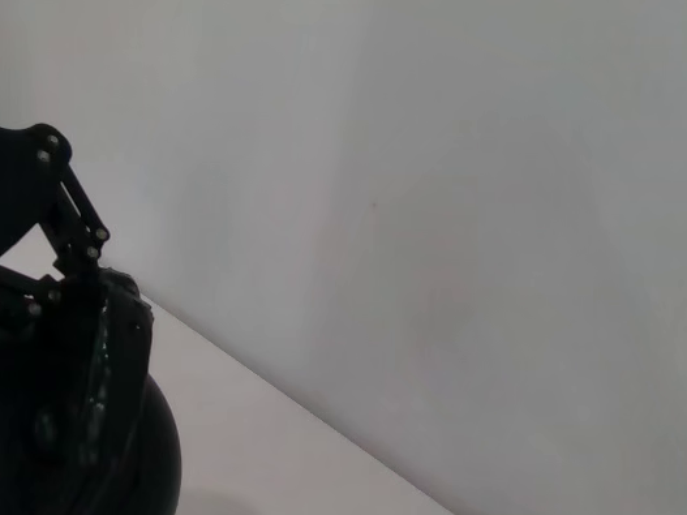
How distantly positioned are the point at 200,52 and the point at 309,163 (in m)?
0.13

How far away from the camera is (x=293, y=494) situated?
44.3cm

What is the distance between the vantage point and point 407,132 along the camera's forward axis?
0.43 meters

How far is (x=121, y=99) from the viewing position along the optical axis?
2.067 ft

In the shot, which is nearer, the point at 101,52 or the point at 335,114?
the point at 335,114

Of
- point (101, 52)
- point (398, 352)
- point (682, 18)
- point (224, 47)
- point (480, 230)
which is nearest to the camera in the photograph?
point (682, 18)

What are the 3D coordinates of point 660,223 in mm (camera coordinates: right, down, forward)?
(135, -14, 333)

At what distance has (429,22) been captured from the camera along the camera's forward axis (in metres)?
0.40

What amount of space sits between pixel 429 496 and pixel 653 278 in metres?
0.20

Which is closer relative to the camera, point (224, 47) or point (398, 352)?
point (398, 352)

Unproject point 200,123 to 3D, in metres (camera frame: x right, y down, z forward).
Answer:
(-0.100, -0.094, 0.562)

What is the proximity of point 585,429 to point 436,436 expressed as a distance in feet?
0.33

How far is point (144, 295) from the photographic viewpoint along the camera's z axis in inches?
26.36

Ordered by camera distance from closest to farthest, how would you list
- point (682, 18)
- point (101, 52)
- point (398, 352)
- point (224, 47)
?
point (682, 18) < point (398, 352) < point (224, 47) < point (101, 52)

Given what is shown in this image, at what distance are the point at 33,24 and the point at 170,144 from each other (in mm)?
217

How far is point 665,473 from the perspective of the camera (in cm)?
35.2

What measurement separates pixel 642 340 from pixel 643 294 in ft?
0.07

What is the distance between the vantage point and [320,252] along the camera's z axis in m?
0.50

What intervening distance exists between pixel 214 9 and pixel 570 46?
10.40 inches

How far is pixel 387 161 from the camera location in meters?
0.44

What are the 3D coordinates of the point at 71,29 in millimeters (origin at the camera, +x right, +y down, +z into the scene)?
(-222, -186, 664)

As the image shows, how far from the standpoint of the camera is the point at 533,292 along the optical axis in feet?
1.27
